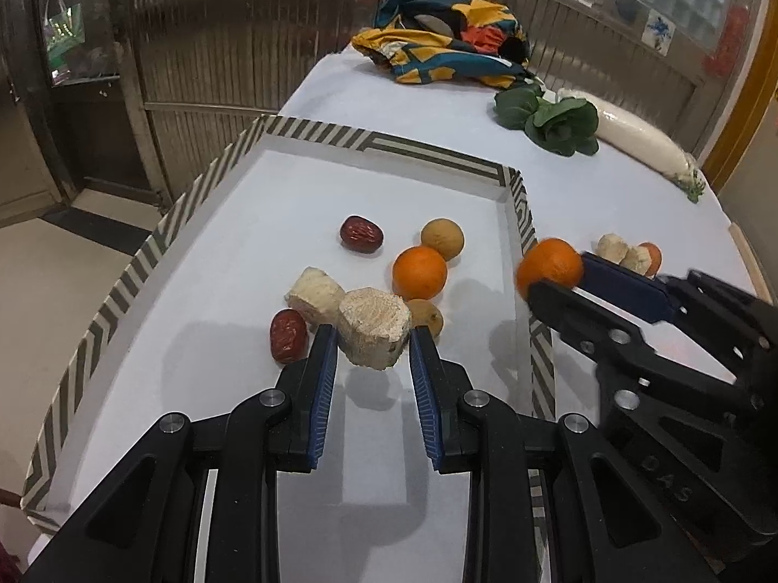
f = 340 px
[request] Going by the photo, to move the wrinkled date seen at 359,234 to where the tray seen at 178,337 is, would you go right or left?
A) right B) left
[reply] B
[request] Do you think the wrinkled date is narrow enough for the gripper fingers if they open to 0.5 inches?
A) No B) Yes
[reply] A
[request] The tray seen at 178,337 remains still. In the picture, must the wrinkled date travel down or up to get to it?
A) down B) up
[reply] A
